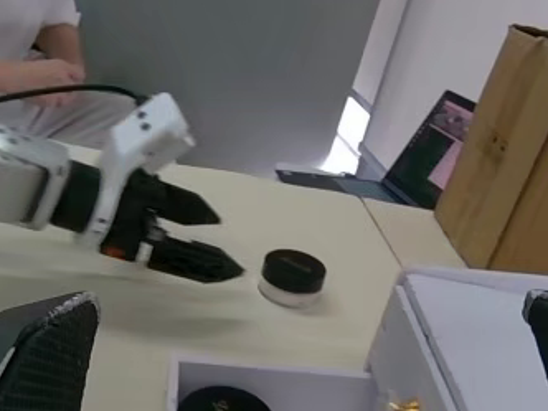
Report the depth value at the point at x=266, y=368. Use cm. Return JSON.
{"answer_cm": 35.7}
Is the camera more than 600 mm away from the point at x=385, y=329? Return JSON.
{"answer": false}
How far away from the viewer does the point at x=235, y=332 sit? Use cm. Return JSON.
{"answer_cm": 46.9}
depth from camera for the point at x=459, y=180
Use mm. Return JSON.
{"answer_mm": 748}
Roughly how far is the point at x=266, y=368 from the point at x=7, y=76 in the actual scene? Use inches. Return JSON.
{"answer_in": 33.5}
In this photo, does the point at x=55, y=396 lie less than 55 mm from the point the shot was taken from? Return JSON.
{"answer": false}
